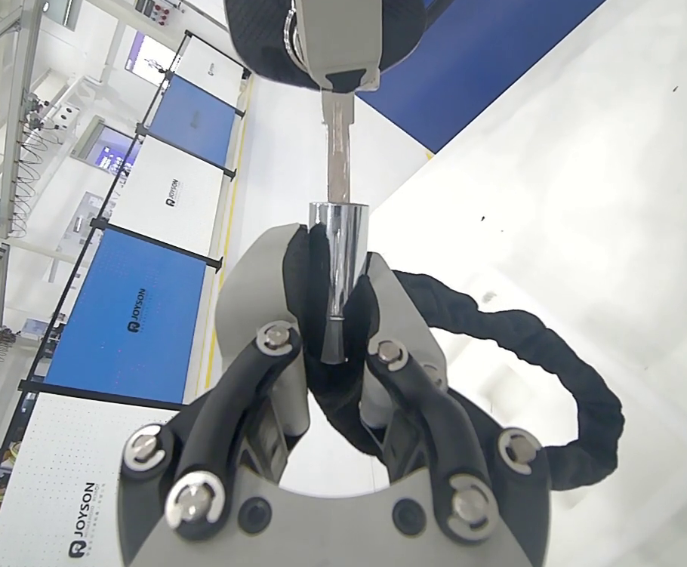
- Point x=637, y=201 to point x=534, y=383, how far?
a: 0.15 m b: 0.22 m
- b
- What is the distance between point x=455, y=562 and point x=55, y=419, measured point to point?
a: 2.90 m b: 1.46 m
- a
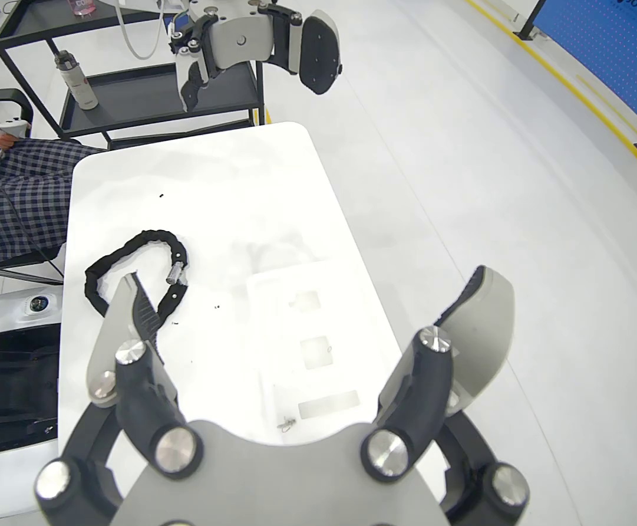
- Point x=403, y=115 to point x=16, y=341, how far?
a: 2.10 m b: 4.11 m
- a
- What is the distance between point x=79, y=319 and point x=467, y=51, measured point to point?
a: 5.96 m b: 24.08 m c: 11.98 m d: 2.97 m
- d
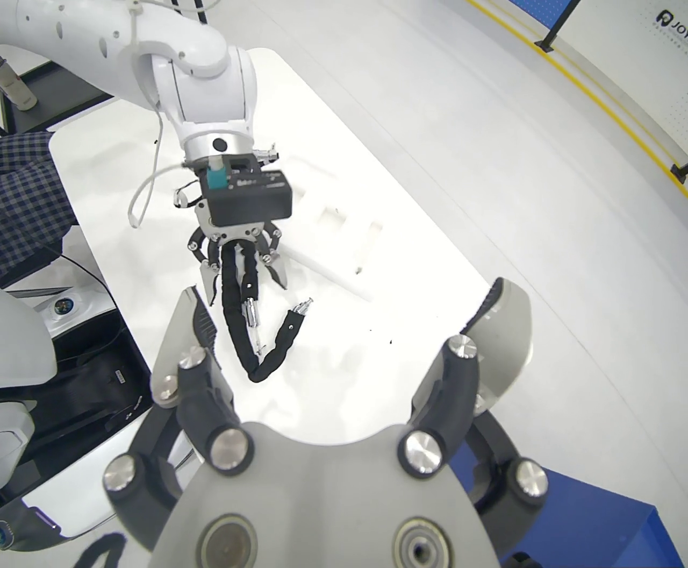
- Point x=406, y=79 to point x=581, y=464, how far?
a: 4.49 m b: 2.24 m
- b
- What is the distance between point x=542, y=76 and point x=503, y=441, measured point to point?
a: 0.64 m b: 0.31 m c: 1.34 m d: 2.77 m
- d
